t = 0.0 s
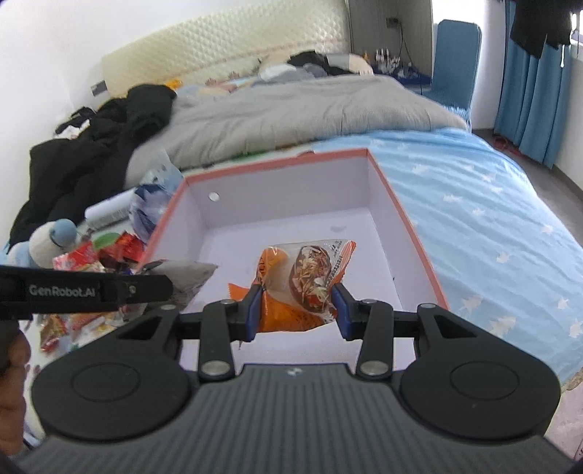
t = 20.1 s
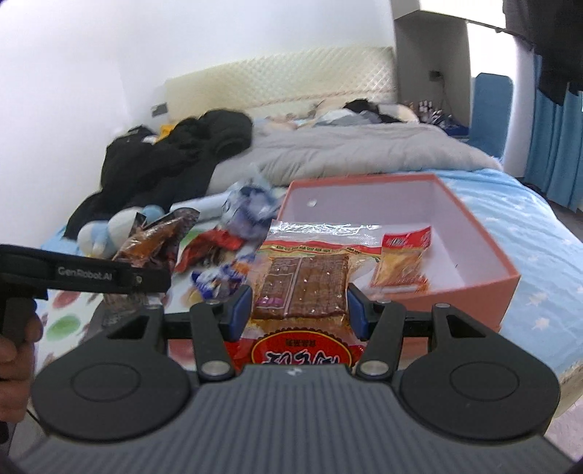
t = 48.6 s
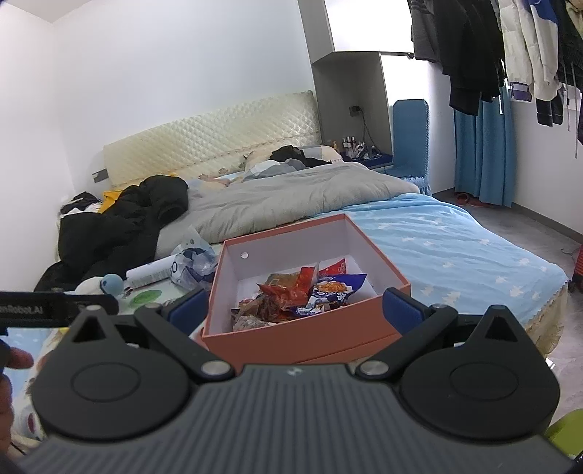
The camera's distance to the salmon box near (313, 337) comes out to 34 centimetres.
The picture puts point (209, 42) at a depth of 175 centimetres.
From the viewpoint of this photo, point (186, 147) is 192 centimetres away.
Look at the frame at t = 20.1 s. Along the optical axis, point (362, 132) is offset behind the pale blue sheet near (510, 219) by 55 centimetres.
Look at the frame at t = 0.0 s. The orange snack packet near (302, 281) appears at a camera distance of 13 centimetres.
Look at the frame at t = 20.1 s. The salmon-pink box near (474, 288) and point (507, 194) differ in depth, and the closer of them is the salmon-pink box near (474, 288).
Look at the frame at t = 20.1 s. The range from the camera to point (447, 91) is 165 centimetres.
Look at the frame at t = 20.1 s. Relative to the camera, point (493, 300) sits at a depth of 23 centimetres.
